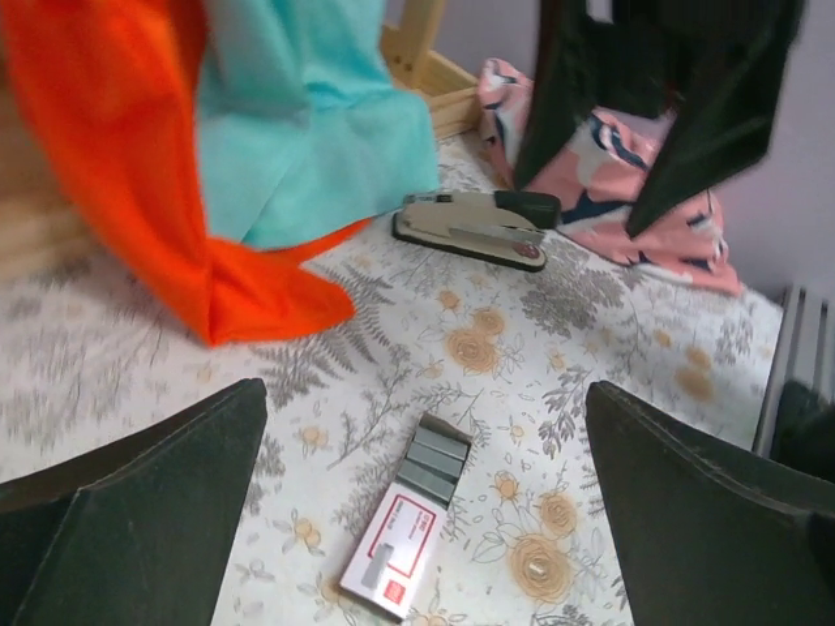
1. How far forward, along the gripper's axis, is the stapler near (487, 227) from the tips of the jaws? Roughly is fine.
13 inches
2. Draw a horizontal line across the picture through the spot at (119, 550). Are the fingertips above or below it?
above
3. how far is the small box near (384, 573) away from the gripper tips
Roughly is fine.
8 inches
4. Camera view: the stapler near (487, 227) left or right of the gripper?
right
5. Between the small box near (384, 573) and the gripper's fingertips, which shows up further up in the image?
the gripper's fingertips
